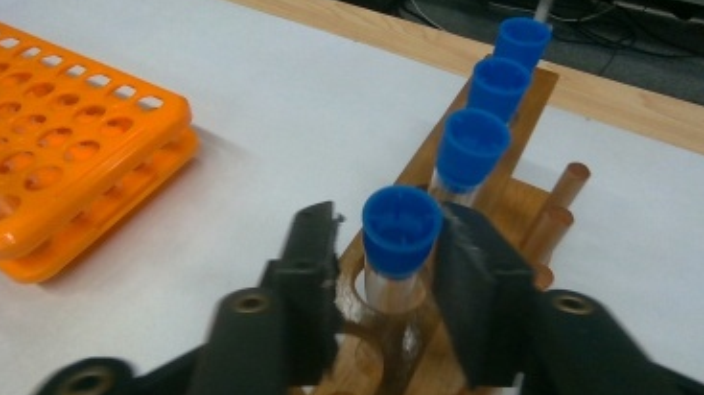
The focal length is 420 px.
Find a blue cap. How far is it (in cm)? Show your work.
Pixel: (399, 211)
Edges: (402, 186), (402, 277)
Span in pixels = 277 - 186 = 91 px
Physical span ≈ 1.8 cm
Depth = focal length · physical span / span in pixels = 420 · 1.8 / 91 = 8.3 cm
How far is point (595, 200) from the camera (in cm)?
25.3
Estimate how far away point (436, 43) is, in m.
0.408
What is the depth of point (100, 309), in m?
0.210
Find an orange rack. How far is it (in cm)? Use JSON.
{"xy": [66, 137], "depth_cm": 22.5}
